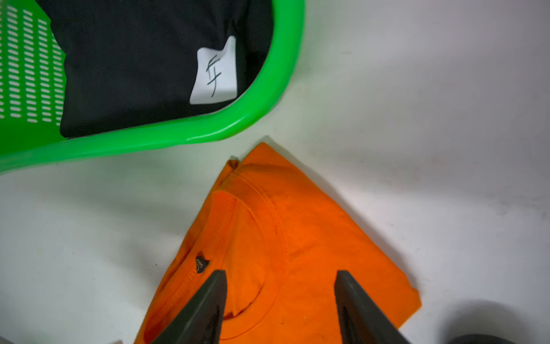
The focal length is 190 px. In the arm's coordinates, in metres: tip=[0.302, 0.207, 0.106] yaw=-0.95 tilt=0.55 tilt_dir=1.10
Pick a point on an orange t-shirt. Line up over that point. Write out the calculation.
Orange t-shirt: pixel (270, 231)
Going straight down, the gripper lands at: (303, 232)
Gap right in the image ≈ -0.030 m
Gap up in the image ≈ -0.001 m
Image right, in the arm's axes = (cos(yaw), sin(yaw)) = (cos(-0.95), sin(-0.95)) = (0.582, -0.813)
Image up, in the arm's axes = (-sin(yaw), cos(yaw)) = (0.813, 0.582)
Move = gap right × image right + gap up × image up = -0.030 × (0.582, -0.813) + (-0.001) × (0.813, 0.582) = (-0.018, 0.024) m
Target = tip + move = (0.302, 0.207) + (-0.018, 0.024) = (0.284, 0.231) m
Length of the move = √((-0.018)² + 0.024²) = 0.030 m
Already lined up (within 0.02 m)? 0.030 ≥ 0.02, so no
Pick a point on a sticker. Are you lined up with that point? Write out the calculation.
Sticker: pixel (214, 89)
Going straight down, the gripper lands at: (303, 232)
Gap right in the image ≈ -0.069 m
Gap up in the image ≈ 0.116 m
Image right, in the arm's axes = (cos(yaw), sin(yaw)) = (cos(-0.95), sin(-0.95)) = (0.582, -0.813)
Image up, in the arm's axes = (-sin(yaw), cos(yaw)) = (0.813, 0.582)
Move = gap right × image right + gap up × image up = -0.069 × (0.582, -0.813) + 0.116 × (0.813, 0.582) = (0.054, 0.124) m
Target = tip + move = (0.302, 0.207) + (0.054, 0.124) = (0.356, 0.331) m
Length of the move = √(0.054² + 0.124²) = 0.135 m
Lined up (within 0.02 m)? 0.135 ≥ 0.02, so no
